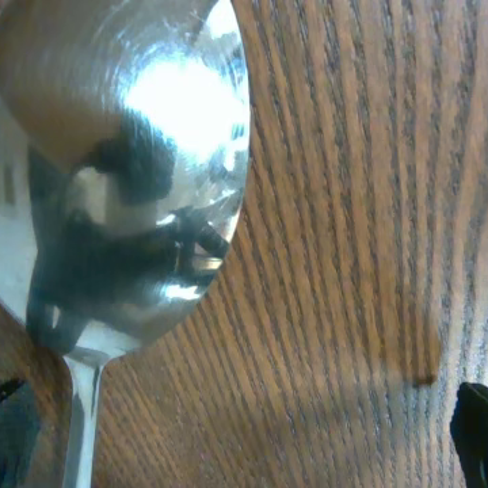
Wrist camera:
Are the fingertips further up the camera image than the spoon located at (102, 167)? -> no
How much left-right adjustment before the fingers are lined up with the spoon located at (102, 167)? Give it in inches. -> left 0.8
